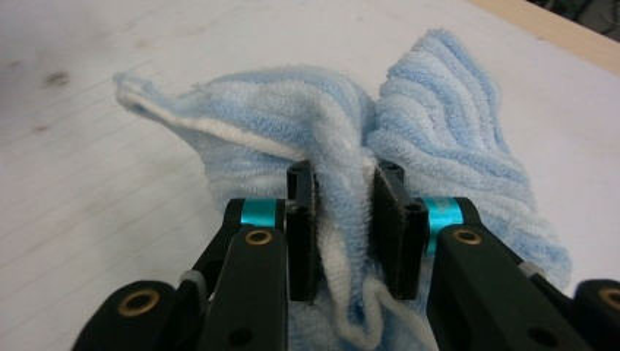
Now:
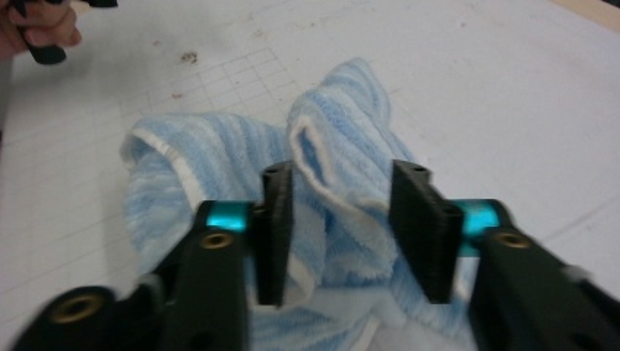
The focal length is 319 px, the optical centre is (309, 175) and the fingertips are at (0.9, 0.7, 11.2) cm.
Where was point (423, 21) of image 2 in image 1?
[319, 17]
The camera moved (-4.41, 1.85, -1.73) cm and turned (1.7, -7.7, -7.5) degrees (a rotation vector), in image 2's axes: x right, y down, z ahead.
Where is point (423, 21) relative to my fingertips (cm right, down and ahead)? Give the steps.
In image 1: (319, 17)
Lens distortion: small
Corrected for the turn = (319, 17) rotated by (-1.7, 7.7, 7.5) degrees = (382, 31)
Disparity in x = 382 - 423 = -41 px
Pixels from centre = 382 - 309 = 73 px
Depth = (focal length * move right - pixels from centre * move ahead) / disparity = (319 * (-4.41) - 73 * (-1.73)) / (-41) = (-1406.79 - (-126.29)) / (-41) = -1280.5 / (-41) = 31.2 cm
Right of the camera = (x - centre x) * depth / focal length = (423 - 309) * 31.2 / 319 = 11.1 cm
Down from the camera = (y - centre y) * depth / focal length = (21 - 175) * 31.2 / 319 = -15.1 cm
From the fingertips = (right, down, depth) - fingertips = (11.1, -15.1, 31.2) - (0.9, 0.7, 11.2) = (10.2, -15.8, 20.0) cm
If I closed now, would that point be between the fingertips? no
